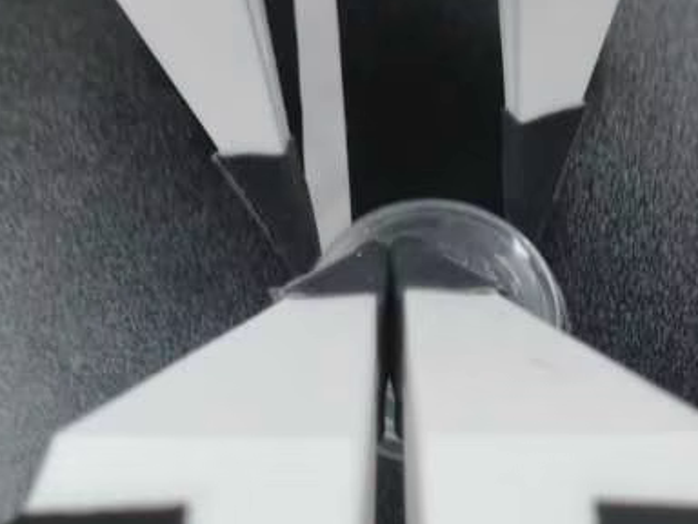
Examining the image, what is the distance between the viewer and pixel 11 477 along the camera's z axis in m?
0.225

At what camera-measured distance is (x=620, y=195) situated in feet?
0.763

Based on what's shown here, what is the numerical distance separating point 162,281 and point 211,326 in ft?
0.049

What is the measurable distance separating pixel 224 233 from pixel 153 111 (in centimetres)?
3.3

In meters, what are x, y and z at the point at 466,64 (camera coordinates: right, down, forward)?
(0.025, -0.042, 0.246)

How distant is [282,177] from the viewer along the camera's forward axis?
0.181m

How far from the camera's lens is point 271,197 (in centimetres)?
18.4

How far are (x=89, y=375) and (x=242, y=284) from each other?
1.37 inches

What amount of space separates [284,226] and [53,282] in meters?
0.070

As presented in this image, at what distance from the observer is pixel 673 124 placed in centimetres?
23.8

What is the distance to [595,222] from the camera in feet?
0.757

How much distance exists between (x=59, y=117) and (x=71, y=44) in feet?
0.058

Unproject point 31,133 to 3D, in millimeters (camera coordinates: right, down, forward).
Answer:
(-68, -28, 250)

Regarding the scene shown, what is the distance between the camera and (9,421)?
22.8 centimetres

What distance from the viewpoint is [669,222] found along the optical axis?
0.757 ft

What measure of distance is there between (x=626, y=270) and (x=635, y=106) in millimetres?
36

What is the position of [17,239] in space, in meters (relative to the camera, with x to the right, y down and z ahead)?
(-0.069, -0.005, 0.242)

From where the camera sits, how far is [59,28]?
25.8 cm
